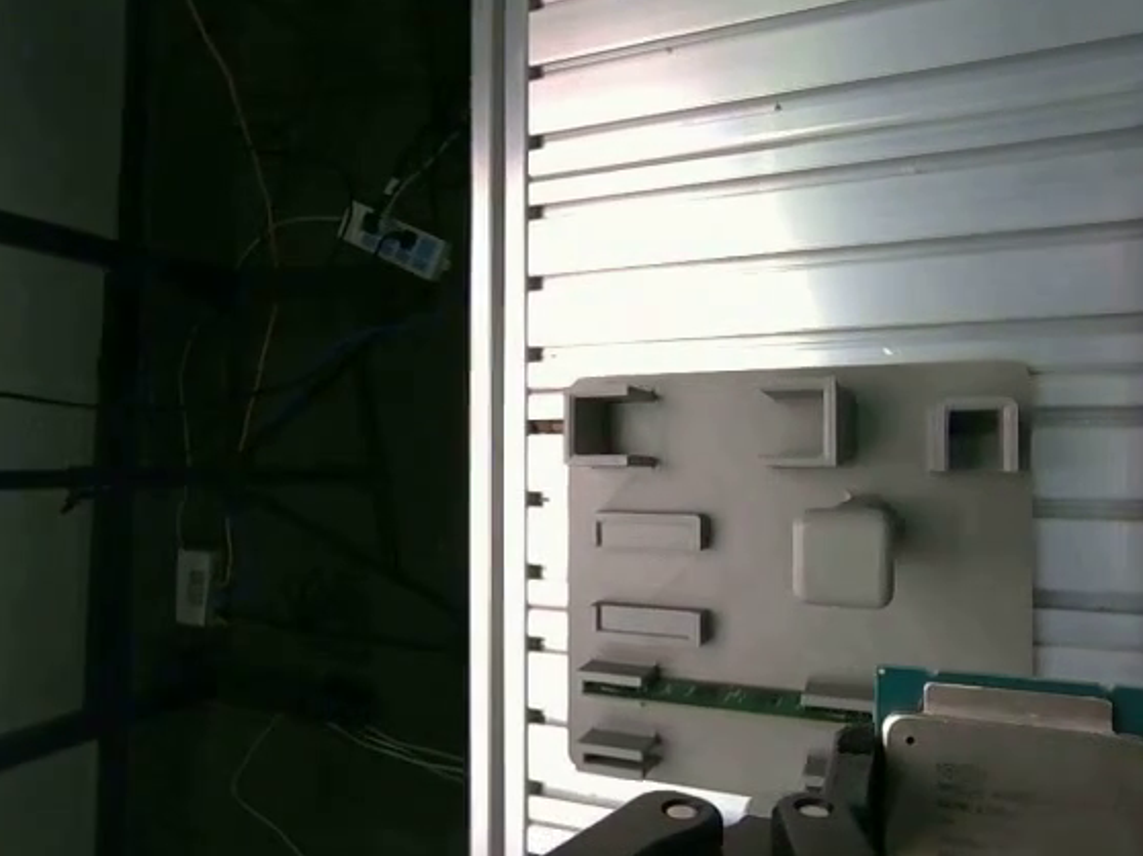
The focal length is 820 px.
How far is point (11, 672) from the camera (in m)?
1.447
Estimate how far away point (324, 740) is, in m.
1.443
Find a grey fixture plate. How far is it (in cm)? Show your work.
Location: (722, 498)
Edge pixels: (570, 584), (1031, 573)
Apparent span = sqrt((1031 - 570)**2 + (584 - 573)**2) = 461 px
True span ~ 20.2 cm
Distance from the camera = focal length * true span / apparent span = 820 * 20.2 / 461 = 35.9 cm
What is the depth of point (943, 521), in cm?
34.4
